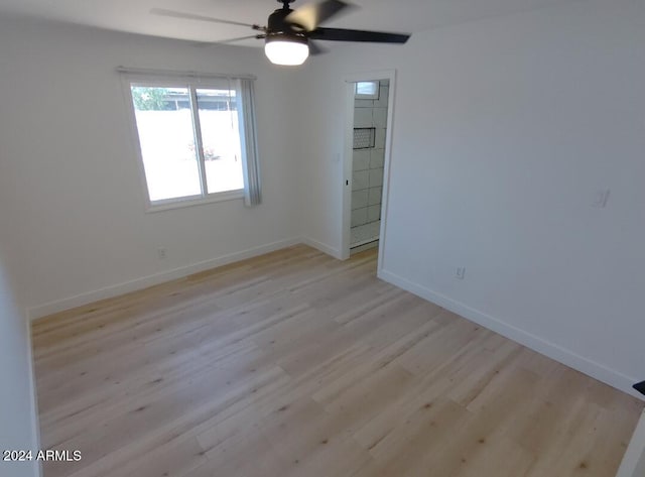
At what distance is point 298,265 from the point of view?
13.9 ft

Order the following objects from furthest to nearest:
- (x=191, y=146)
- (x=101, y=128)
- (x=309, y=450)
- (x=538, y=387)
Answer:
(x=191, y=146)
(x=101, y=128)
(x=538, y=387)
(x=309, y=450)

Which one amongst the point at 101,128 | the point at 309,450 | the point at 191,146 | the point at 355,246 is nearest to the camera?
the point at 309,450

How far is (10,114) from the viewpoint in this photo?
2689 mm

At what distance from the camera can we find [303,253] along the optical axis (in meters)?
4.64

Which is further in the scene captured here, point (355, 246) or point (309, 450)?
point (355, 246)

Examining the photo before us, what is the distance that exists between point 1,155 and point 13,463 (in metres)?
2.53

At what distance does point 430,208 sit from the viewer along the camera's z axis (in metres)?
3.23

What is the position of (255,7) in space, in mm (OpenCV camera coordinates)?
(-430, -1481, 2170)

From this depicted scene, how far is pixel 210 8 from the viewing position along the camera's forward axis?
2.20 metres

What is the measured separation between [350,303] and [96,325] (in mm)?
2340

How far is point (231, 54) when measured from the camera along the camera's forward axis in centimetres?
370

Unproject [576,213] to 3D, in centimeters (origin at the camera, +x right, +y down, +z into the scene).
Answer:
(174, -17, 231)

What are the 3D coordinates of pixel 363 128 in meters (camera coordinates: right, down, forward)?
(0.61, -1.63, 5.02)

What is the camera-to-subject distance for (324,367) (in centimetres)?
252

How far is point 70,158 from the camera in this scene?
9.89 feet

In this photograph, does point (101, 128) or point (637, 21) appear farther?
point (101, 128)

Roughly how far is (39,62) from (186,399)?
289cm

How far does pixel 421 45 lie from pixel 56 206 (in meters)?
3.52

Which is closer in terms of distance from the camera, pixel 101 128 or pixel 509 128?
pixel 509 128

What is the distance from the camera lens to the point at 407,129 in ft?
10.6

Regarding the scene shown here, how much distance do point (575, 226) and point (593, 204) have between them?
0.18m

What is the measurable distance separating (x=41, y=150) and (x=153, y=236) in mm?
1206
